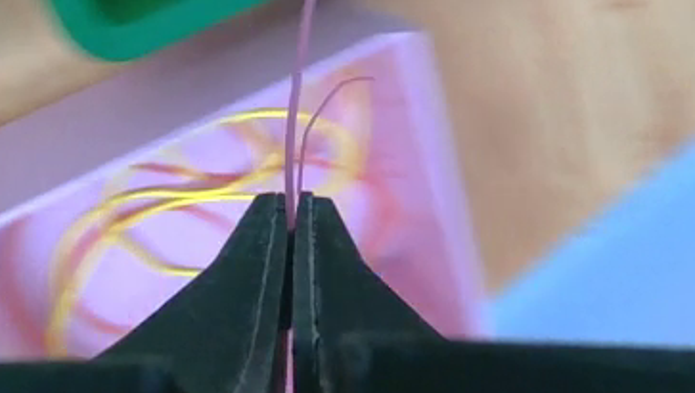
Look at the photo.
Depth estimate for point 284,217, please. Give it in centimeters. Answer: 13 cm
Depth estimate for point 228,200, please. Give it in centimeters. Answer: 35 cm
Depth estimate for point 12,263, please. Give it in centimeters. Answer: 32 cm
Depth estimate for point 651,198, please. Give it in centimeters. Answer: 51 cm
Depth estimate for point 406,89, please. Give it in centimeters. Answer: 29 cm
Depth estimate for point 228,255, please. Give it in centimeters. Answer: 11 cm
